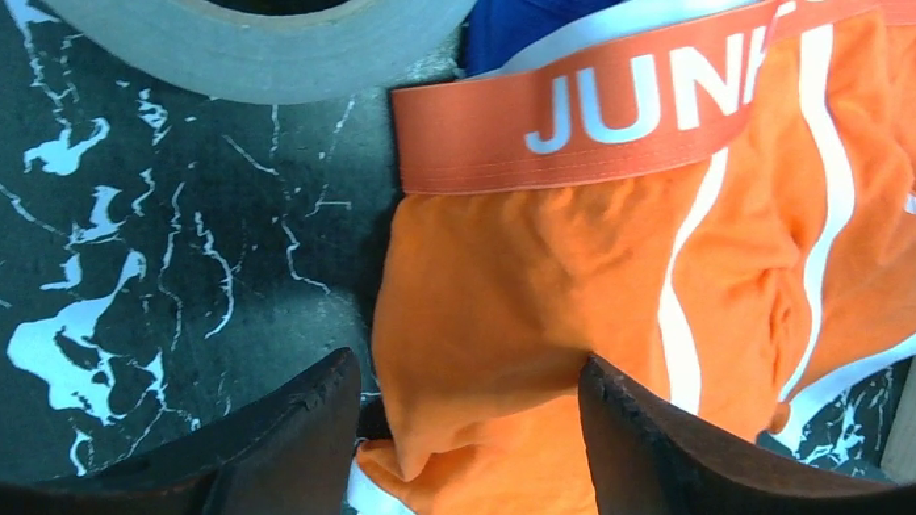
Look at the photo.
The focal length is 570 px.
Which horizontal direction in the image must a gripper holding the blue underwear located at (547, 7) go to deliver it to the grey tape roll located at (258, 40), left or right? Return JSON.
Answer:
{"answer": "left"}
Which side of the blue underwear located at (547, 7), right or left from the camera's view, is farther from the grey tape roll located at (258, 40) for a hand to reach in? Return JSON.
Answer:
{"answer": "right"}
